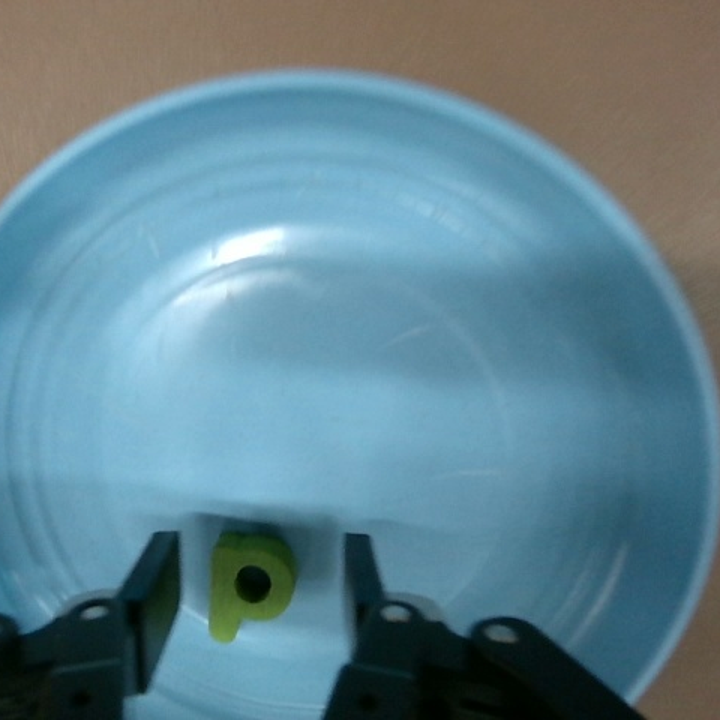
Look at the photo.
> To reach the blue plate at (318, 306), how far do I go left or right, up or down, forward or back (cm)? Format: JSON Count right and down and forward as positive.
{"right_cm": 2, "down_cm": -8, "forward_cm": 0}
